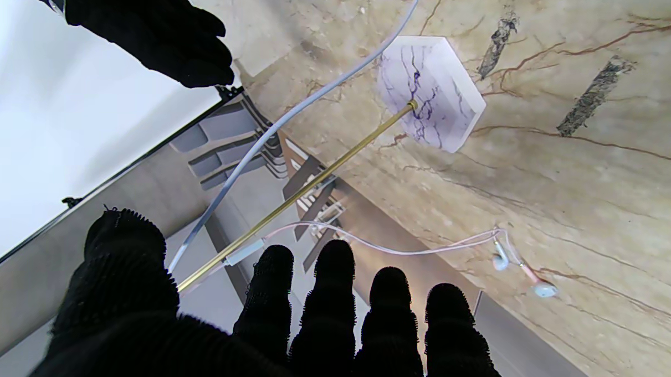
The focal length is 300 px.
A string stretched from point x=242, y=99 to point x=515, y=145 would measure 87.7 centimetres.
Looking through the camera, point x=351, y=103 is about 36.9 centimetres away.
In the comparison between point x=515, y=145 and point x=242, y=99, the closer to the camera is point x=515, y=145.
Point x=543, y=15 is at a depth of 14.5 centimetres.
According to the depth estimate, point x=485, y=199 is 27.5 centimetres from the camera.
